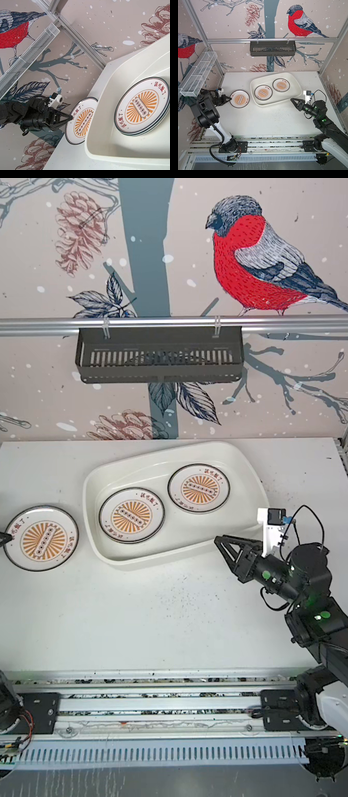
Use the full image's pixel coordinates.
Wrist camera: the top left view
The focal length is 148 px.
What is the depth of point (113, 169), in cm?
38.4
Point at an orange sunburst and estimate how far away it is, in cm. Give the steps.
Position in the image: (80, 120)
Edges: (78, 136), (86, 108)
Size in the image = sqrt((86 - 78)^2 + (136 - 108)^2) = 29 px
Physical size: about 11.0 cm
Depth = focal length * physical size / size in the image = 148 * 11.0 / 29 = 56.1 cm
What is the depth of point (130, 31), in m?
0.677
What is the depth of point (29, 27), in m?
0.759
